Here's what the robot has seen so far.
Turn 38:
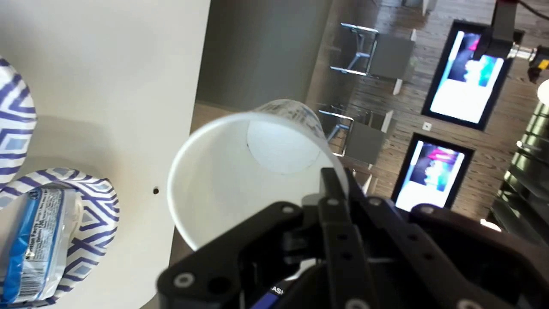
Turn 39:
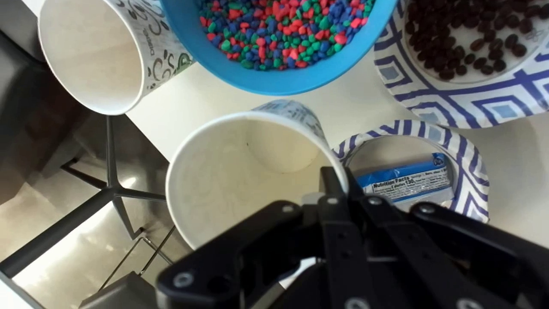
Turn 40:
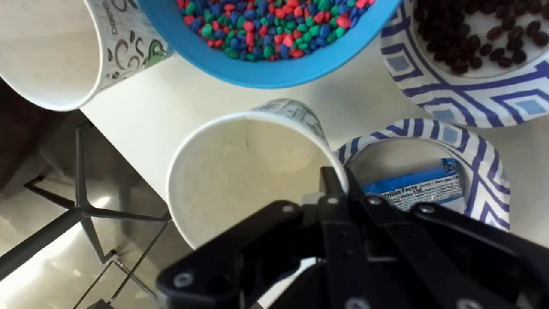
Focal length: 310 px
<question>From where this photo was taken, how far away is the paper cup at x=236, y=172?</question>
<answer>Approximately 0.21 m</answer>
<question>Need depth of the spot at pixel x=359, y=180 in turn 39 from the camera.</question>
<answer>Approximately 0.30 m</answer>
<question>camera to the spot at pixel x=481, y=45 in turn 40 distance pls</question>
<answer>Approximately 0.22 m</answer>
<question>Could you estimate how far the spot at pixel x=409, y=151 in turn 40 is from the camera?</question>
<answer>Approximately 0.27 m</answer>
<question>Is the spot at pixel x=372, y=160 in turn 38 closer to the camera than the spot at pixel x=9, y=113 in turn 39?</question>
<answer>No</answer>
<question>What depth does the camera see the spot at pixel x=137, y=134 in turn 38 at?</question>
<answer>Approximately 0.40 m</answer>
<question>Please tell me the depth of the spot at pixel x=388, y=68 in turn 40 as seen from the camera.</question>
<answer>Approximately 0.22 m</answer>
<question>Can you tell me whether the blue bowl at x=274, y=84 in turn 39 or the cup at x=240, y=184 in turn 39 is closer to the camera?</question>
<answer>The cup</answer>
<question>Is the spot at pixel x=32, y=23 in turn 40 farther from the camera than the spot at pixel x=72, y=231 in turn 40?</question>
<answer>No</answer>
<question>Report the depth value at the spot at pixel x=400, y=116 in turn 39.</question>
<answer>Approximately 0.29 m</answer>
